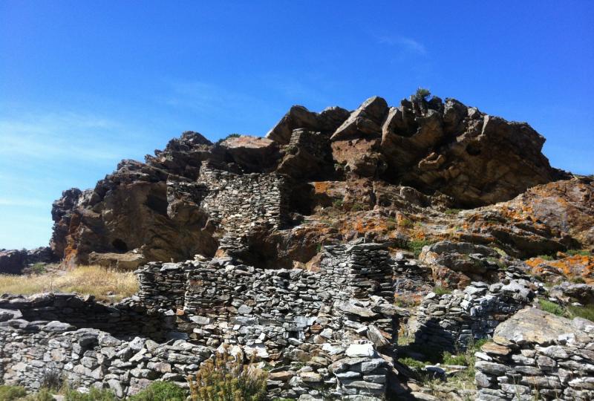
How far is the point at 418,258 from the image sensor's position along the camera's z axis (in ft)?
46.7

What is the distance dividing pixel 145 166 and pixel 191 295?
12819mm

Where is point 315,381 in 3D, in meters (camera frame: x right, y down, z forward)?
(0.30, 2.89, 6.46)

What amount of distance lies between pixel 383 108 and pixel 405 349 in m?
15.1

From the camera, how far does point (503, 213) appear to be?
16.8 metres

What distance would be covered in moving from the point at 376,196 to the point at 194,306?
10300 millimetres

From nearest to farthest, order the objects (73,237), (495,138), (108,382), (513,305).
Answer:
(108,382) → (513,305) → (495,138) → (73,237)

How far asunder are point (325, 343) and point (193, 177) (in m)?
16.3

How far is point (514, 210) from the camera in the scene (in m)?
16.8

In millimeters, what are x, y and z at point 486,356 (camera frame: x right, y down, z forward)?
(2878, 2371, 6121)

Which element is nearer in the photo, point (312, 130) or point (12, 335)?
point (12, 335)

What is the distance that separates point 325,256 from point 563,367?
6830 millimetres

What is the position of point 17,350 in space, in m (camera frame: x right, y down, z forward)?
(-6.85, 3.66, 9.88)

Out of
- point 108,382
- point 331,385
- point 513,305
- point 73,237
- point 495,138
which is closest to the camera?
point 331,385

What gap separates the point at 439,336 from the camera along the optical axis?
9797 mm

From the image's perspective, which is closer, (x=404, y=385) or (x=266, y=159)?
(x=404, y=385)

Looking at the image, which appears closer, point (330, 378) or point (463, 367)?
point (330, 378)

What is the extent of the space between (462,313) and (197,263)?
24.0 feet

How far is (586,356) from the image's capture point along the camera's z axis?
217 inches

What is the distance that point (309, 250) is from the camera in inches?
635

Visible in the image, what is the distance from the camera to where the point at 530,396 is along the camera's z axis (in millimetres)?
5656

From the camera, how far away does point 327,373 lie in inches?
255

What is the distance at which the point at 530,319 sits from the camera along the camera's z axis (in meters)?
6.64
